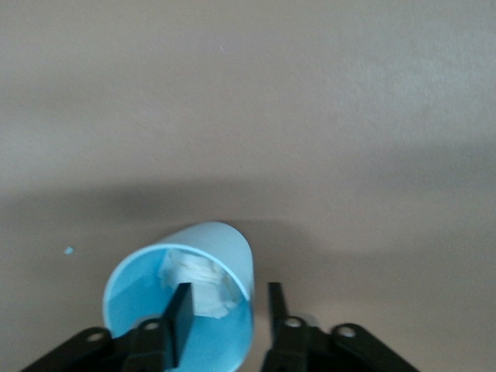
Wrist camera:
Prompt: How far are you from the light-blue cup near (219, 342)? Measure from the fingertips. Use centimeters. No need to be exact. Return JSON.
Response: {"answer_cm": 3}

